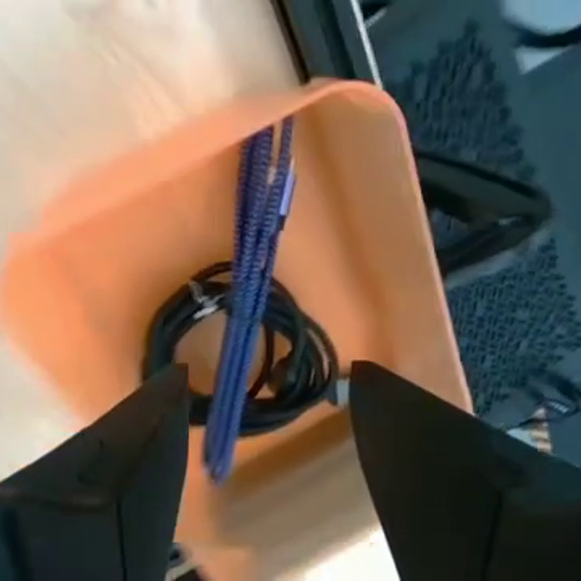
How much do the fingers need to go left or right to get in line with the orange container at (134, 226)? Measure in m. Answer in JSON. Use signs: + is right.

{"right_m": -0.041}

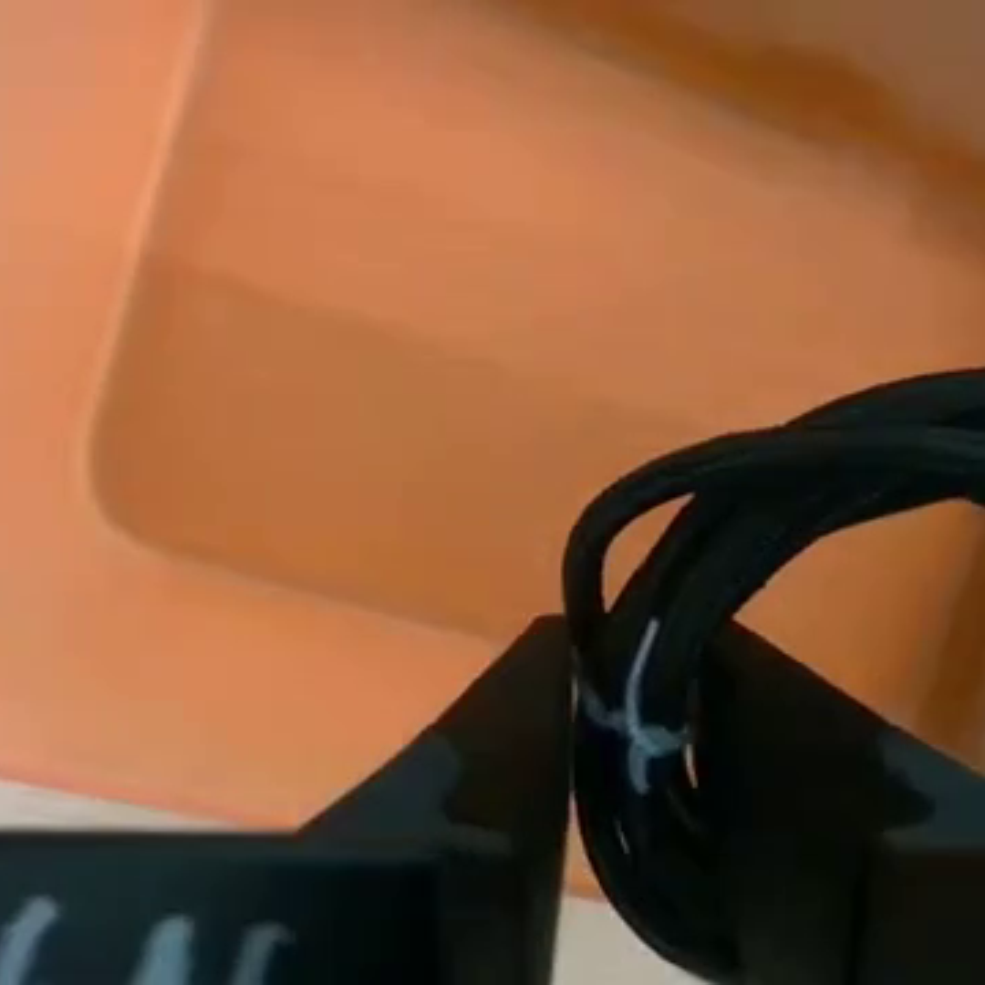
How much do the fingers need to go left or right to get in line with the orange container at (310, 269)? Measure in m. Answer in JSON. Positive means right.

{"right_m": -0.047}

